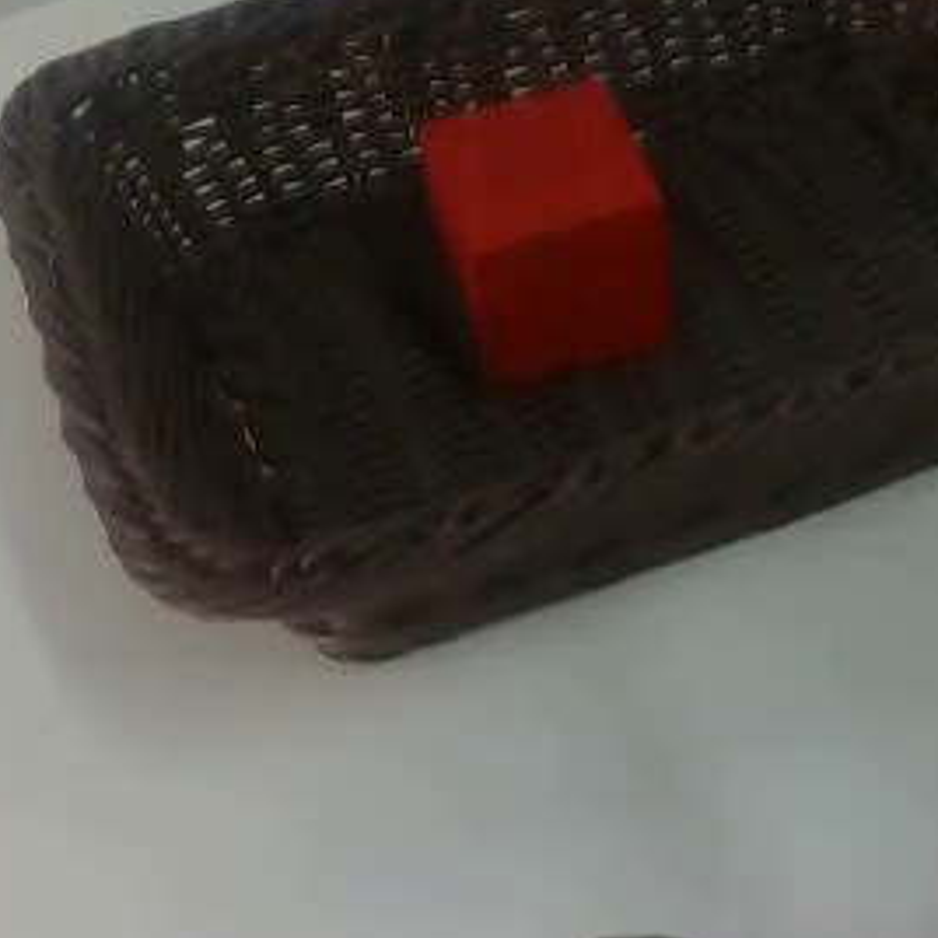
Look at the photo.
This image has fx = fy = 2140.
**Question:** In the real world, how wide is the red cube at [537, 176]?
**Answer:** 5.3 cm

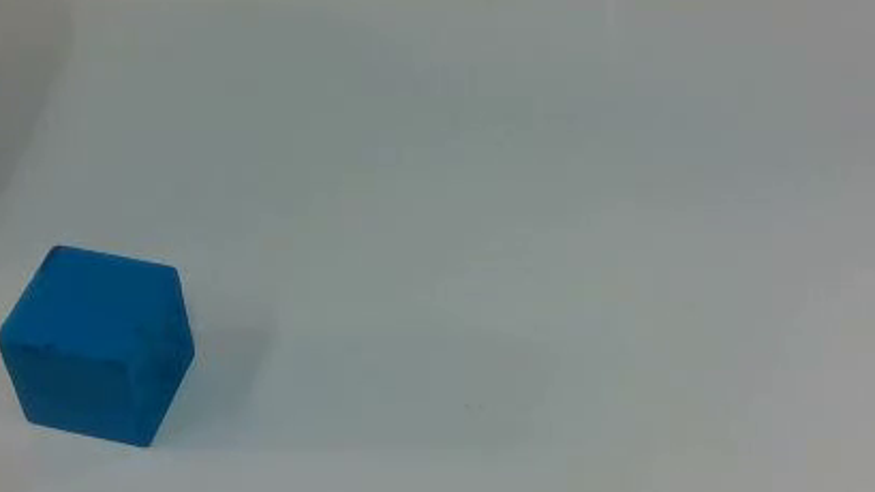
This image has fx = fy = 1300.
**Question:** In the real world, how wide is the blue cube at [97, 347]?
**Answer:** 7.2 cm

